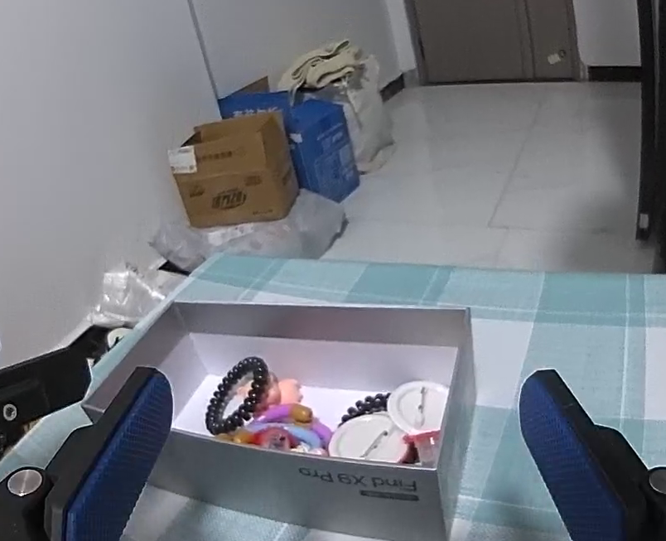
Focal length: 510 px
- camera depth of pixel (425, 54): 94.7 in
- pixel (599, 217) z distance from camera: 44.7 in
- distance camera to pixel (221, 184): 46.6 in
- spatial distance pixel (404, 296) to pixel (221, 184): 35.6 in
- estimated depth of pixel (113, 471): 3.1 in
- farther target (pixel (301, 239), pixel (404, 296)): pixel (301, 239)
